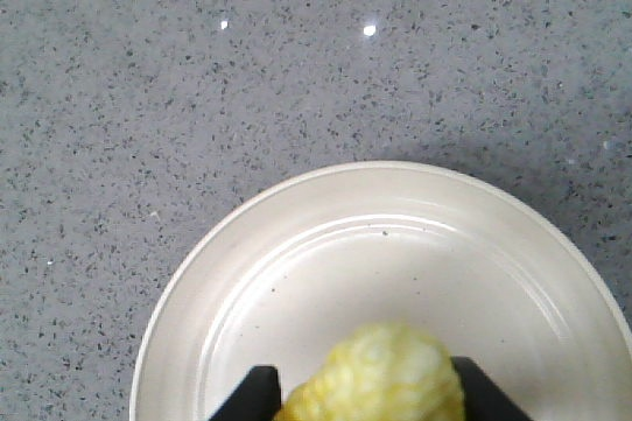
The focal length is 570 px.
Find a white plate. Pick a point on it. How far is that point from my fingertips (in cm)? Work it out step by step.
Where the fingertips would meet: pixel (361, 397), depth ≈ 12.0 cm
White plate: pixel (343, 247), depth ≈ 23.8 cm
Ahead = object depth - fingertip depth = 23.8 - 12.0 = 11.8 cm
Right of the fingertips ≈ -0.7 cm
Down from the fingertips ≈ -3.3 cm
Total distance = √(ahead² + right² + down²) = √(11.8² + (-0.7)² + (-3.3)²) = 12.3 cm
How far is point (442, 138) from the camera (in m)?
0.247
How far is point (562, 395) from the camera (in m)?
0.213
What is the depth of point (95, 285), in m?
0.271
